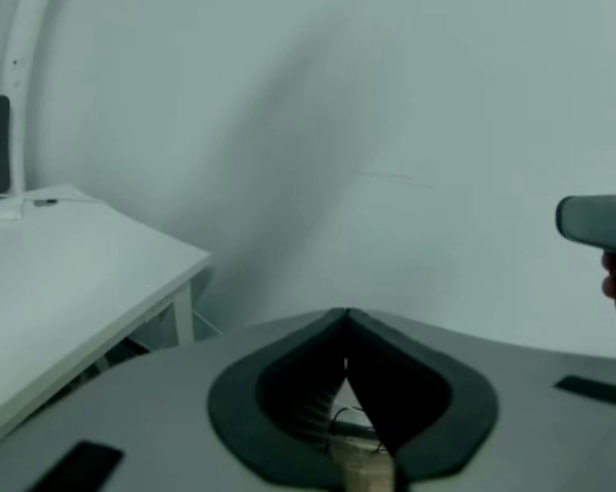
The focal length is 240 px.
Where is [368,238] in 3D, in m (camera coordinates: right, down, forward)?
(0.130, -0.013, 0.504)

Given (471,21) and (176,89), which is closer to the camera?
(471,21)

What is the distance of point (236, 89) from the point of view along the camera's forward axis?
1.439 feet

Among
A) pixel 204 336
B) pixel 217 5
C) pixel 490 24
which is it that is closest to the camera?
pixel 490 24

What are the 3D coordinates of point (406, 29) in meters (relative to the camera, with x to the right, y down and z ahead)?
(0.179, -0.412, 0.311)

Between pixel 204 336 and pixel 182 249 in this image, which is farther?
pixel 204 336

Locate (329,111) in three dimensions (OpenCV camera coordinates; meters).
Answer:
(0.036, -0.263, 0.415)

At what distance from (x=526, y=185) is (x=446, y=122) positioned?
0.233m

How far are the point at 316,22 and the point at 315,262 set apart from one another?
0.522 m

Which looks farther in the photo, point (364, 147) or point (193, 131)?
point (193, 131)

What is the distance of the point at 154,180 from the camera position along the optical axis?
58.1 cm

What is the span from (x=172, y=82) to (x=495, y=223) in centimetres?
82.1

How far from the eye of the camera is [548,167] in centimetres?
33.8

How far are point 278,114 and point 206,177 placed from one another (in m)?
0.232

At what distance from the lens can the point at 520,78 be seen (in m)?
0.284

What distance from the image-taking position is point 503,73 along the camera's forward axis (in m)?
0.293

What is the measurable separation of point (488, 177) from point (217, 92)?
61.8cm

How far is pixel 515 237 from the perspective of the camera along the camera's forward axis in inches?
16.55

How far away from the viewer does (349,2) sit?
0.313 metres

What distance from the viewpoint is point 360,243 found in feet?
1.682

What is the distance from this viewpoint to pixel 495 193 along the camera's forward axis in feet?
1.298

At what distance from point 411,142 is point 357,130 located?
0.110 metres

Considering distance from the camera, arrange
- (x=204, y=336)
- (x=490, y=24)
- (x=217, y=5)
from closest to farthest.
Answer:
(x=490, y=24), (x=217, y=5), (x=204, y=336)
